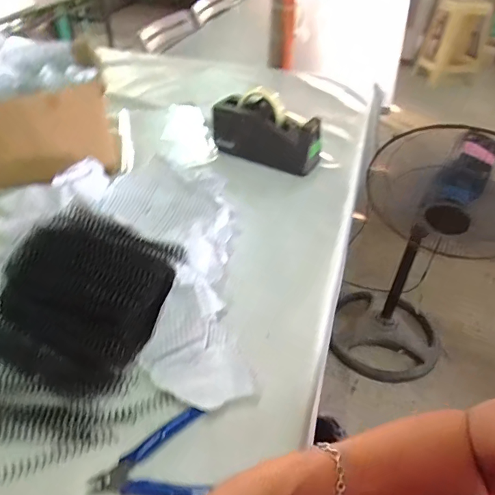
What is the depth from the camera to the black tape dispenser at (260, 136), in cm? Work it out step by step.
Edge pixels: (212, 110), (321, 144)
Physical size across the line of sight ≈ 21.7 cm
Apparent size = √((321 − 212)² + (144 − 110)²) = 114 px
Focal length ≈ 430 px
Distance from the camera = focal length × physical size / apparent size = 430 × 21.7 / 114 = 81.9 cm
